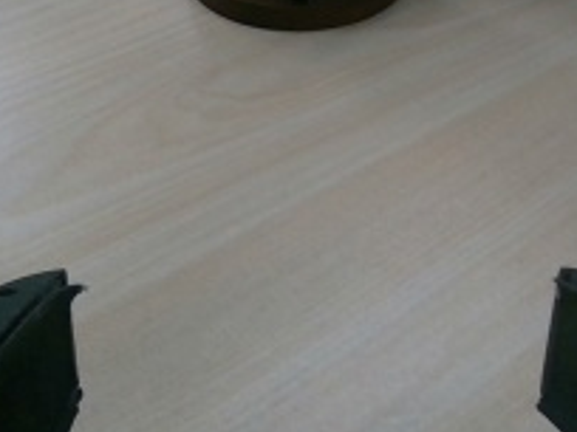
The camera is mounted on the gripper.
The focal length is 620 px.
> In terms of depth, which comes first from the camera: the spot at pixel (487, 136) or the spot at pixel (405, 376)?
spot at pixel (405, 376)
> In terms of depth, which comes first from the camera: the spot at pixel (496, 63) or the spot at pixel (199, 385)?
spot at pixel (199, 385)
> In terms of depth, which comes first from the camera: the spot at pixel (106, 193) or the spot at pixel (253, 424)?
spot at pixel (253, 424)
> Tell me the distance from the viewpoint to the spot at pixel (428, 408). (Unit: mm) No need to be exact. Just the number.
157
